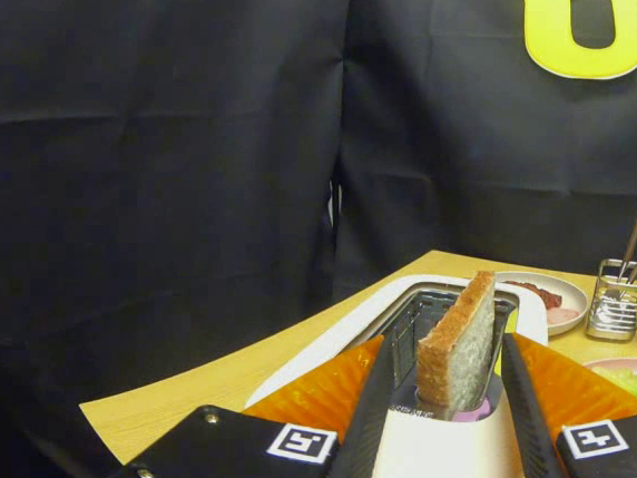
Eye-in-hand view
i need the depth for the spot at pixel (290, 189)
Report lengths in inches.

34.4

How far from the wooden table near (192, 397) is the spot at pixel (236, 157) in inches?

21.9

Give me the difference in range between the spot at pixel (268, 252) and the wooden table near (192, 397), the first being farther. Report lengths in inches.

19.6

